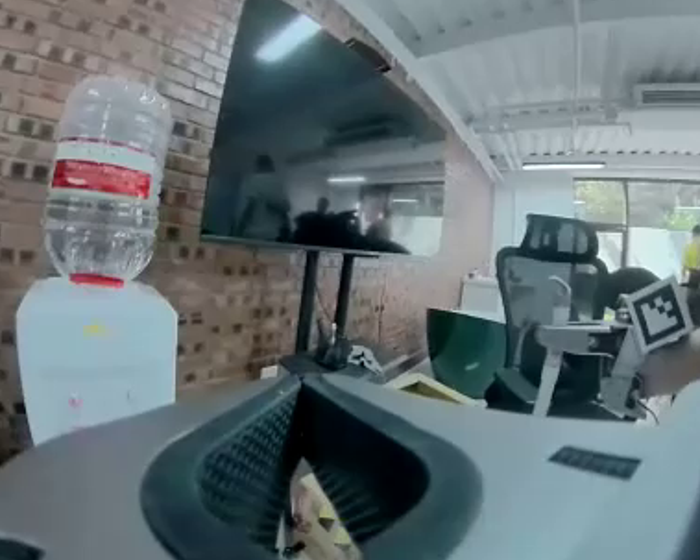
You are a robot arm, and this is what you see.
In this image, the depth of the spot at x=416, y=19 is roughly 69in.
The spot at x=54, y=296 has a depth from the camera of 14in.
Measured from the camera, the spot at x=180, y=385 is 37in away.
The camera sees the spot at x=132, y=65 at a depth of 22in.
